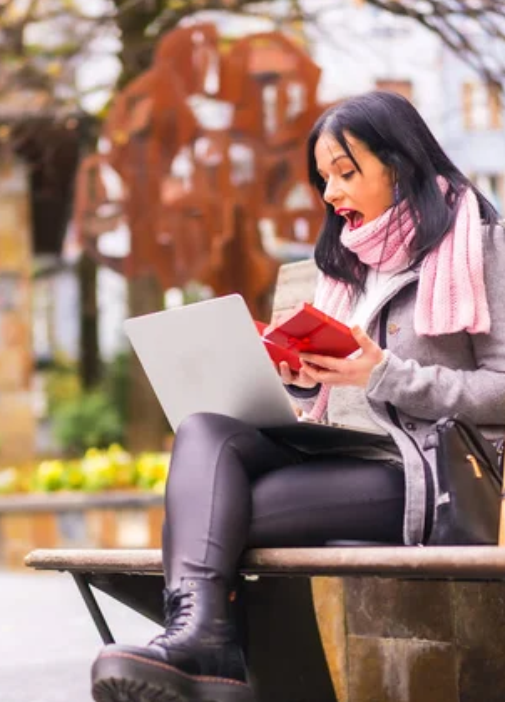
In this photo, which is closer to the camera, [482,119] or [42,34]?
[42,34]

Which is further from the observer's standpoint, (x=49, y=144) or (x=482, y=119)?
(x=482, y=119)

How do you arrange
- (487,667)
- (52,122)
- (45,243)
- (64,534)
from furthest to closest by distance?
(45,243), (52,122), (64,534), (487,667)

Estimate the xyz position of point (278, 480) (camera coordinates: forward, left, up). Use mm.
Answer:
(2838, -52, -261)

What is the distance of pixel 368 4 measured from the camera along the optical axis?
12281mm

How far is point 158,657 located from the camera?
8.02ft

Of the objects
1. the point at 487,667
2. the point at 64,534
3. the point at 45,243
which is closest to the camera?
the point at 487,667

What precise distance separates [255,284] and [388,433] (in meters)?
7.71

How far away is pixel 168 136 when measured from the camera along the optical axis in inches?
412

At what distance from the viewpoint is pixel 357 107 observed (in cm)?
320

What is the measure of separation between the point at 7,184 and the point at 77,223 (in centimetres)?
524

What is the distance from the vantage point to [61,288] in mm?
41591

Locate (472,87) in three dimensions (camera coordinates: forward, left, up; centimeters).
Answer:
(1305, -200, 240)

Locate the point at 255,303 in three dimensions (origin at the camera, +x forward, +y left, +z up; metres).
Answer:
(10.86, -0.02, 0.36)

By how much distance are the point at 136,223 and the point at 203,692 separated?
826 cm

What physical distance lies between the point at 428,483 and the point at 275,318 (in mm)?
1599

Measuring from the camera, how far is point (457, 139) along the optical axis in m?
27.5

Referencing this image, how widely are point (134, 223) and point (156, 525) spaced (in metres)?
2.27

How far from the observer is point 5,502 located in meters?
10.5

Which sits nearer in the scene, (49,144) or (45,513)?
(45,513)

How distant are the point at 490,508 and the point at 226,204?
785cm

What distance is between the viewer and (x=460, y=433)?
106 inches

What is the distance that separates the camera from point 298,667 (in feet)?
12.2
